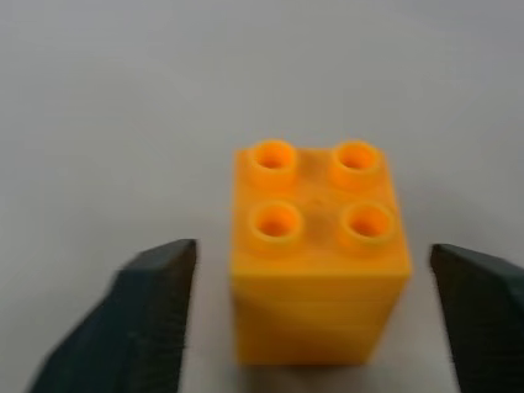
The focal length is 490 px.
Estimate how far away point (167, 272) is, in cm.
7.8
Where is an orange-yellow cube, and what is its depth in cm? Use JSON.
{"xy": [315, 253], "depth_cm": 8.6}
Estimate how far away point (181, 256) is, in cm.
8.9
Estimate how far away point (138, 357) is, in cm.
6.3
